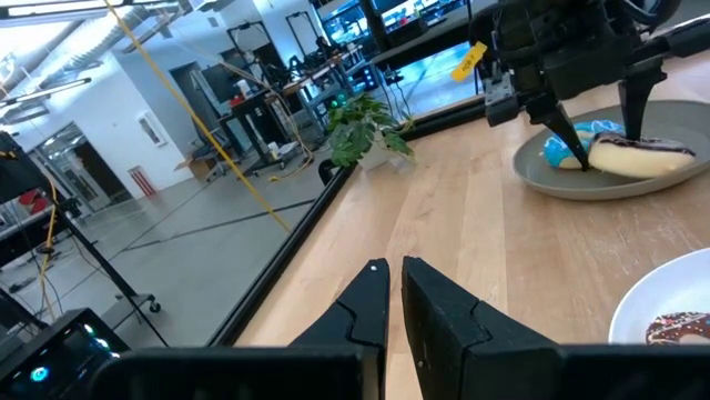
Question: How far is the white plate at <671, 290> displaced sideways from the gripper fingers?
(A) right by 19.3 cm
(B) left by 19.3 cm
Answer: (A) right by 19.3 cm

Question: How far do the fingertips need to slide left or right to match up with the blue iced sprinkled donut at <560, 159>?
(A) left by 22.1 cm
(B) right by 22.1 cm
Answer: (B) right by 22.1 cm

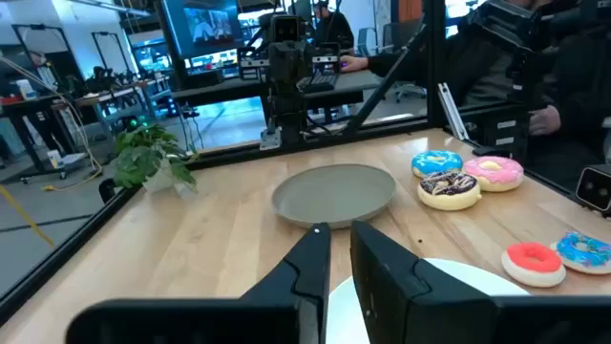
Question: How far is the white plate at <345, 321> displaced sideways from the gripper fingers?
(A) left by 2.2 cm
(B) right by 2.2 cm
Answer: (B) right by 2.2 cm

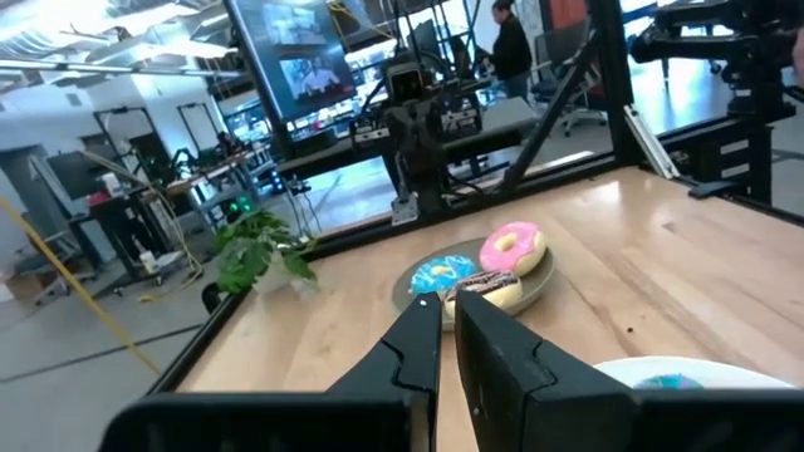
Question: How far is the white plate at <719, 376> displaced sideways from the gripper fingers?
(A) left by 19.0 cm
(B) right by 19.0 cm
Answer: (B) right by 19.0 cm

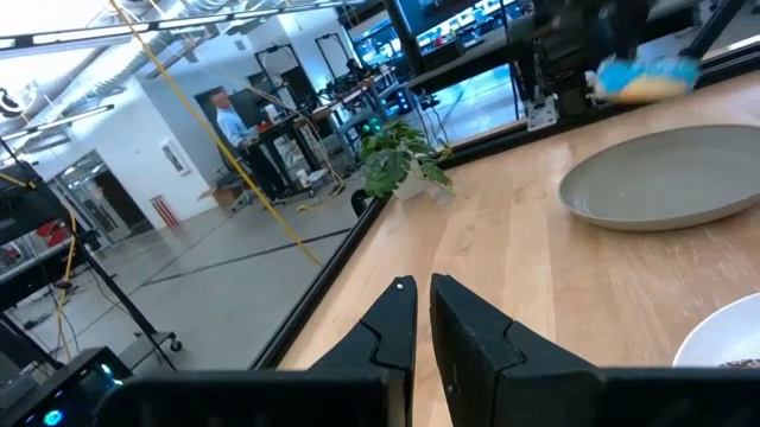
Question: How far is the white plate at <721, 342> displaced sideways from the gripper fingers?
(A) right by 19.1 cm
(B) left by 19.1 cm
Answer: (A) right by 19.1 cm

